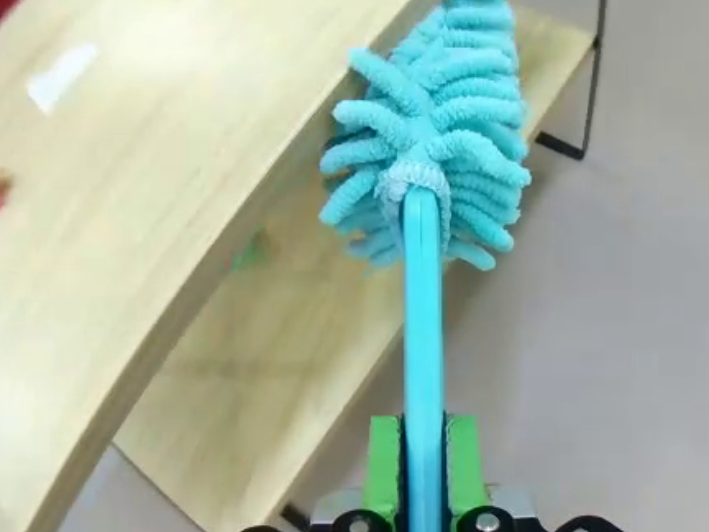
Between pixel (43, 4) and pixel (138, 521), how much farther out is the latter, in mm? Digits only.
=> 252
Which is the more distant of pixel (227, 501) and pixel (396, 452)?
=> pixel (227, 501)
What's the as-the-crow-flies distance from pixel (396, 452) to pixel (673, 199), in mm? Digits only.
=> 448
How distant is pixel (138, 521) from pixel (43, 4), in mm? Digits only.
=> 435
What is the true 3D distance from pixel (242, 432) to pixel (227, 501), in mm? Digits only.
=> 40
